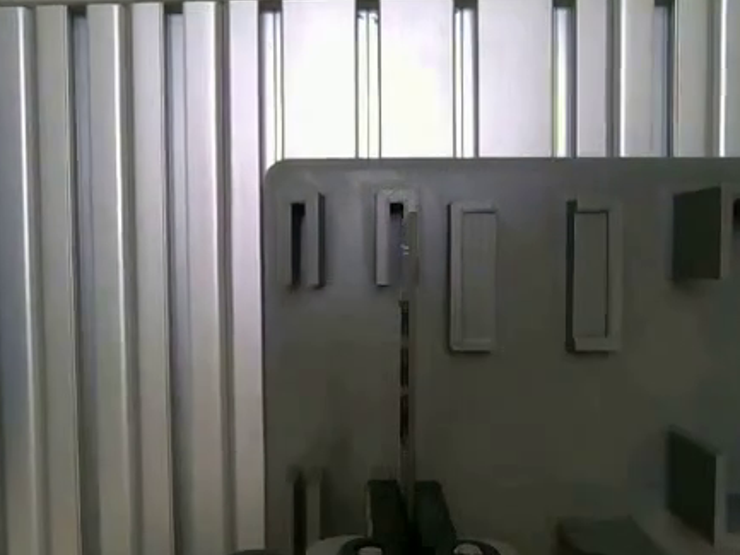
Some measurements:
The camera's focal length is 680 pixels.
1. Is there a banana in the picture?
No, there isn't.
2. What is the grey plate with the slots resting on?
A ridged metal surface
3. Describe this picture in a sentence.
A gripper holds a thin upright item over a dark grey plate with raised slots, which lies on a surface of ridged silver metal.
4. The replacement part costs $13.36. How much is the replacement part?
The replacement part costs $13.36.
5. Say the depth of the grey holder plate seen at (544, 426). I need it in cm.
26.7cm
